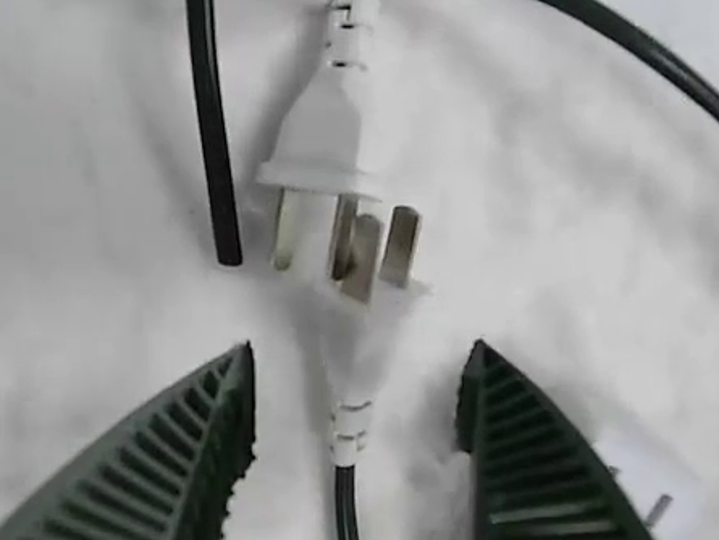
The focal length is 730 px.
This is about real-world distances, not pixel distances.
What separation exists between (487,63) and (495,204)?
2.8cm

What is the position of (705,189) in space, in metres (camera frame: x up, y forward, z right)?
(0.016, 0.153, 0.068)

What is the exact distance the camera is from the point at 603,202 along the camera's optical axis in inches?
5.96

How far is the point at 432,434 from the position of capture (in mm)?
161

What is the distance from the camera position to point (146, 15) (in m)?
0.13

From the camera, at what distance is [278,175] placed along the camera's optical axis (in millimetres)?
134

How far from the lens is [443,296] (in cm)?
15.2

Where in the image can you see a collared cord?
[343,526]

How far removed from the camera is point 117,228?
0.451ft

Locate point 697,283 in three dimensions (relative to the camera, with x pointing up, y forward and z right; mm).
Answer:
(-2, 158, 68)

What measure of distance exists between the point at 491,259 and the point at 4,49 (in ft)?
0.33

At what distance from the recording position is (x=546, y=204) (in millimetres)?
150

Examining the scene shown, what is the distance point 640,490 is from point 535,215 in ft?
0.21

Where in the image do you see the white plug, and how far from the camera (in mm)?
(332, 136), 133 mm

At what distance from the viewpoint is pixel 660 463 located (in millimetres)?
167

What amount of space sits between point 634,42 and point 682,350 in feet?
0.21
